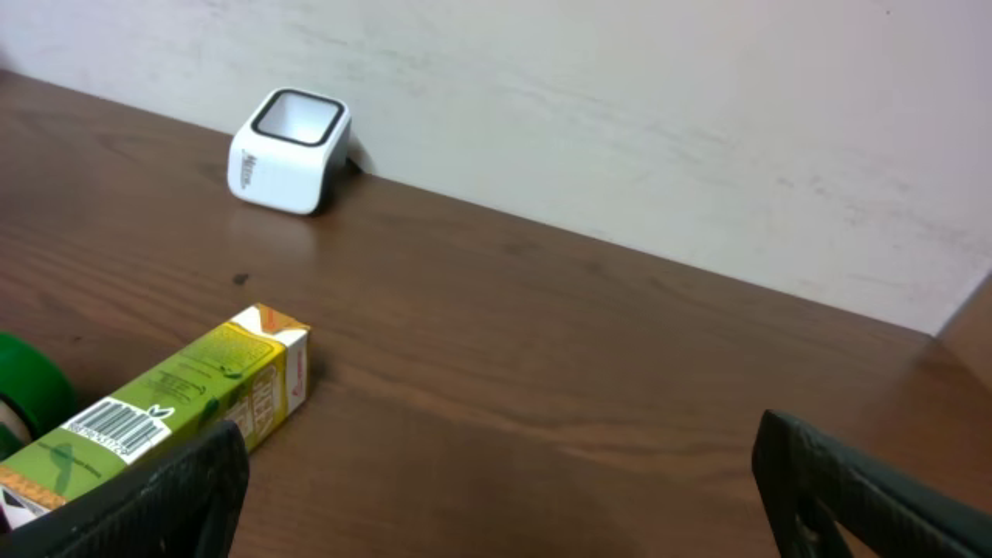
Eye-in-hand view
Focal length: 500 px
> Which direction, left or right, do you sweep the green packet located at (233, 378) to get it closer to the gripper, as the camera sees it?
right
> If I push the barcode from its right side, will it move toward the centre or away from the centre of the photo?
away from the centre
